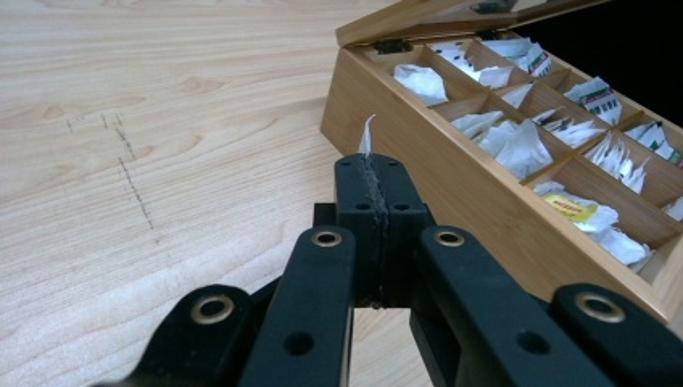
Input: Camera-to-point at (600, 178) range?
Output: 210 millimetres from the camera.
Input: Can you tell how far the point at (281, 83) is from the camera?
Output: That's 329 millimetres.
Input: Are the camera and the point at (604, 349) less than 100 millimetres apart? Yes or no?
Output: Yes
